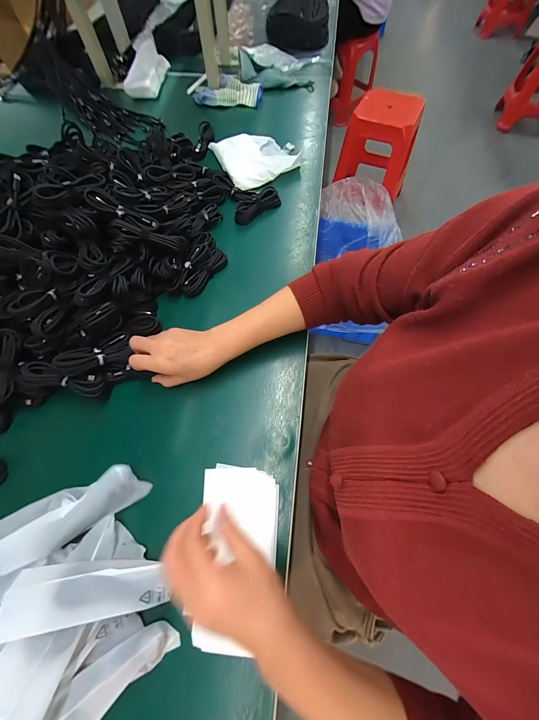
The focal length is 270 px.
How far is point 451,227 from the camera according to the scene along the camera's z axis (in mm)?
234

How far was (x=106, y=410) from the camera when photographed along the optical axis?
42.5 cm

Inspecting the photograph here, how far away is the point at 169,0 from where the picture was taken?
99.4 cm

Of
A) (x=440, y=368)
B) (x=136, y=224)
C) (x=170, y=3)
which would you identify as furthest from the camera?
(x=170, y=3)

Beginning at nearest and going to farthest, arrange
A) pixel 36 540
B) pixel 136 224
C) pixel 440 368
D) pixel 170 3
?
pixel 440 368 → pixel 36 540 → pixel 136 224 → pixel 170 3

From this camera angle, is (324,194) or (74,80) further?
(324,194)

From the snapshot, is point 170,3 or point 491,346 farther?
point 170,3

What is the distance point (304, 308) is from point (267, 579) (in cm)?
31.3

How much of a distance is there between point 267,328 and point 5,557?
1.285 ft

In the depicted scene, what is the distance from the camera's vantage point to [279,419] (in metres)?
0.388

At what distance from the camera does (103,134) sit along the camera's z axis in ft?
2.306

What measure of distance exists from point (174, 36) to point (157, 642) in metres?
1.339

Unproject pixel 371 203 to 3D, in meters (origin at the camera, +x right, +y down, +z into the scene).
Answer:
(0.521, -0.804, 1.370)

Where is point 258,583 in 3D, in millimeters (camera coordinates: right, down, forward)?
(-10, 193, 231)

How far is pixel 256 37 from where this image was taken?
3.000 ft

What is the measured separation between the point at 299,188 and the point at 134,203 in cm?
36.6

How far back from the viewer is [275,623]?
21.4cm

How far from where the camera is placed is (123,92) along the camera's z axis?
76.1cm

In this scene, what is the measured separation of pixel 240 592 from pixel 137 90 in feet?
3.657

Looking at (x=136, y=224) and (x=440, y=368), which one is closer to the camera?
(x=440, y=368)

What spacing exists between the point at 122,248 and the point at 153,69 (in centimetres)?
69.5

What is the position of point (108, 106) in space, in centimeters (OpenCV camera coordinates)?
(-43.6, -68.3, 72.1)

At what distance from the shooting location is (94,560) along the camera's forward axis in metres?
0.297
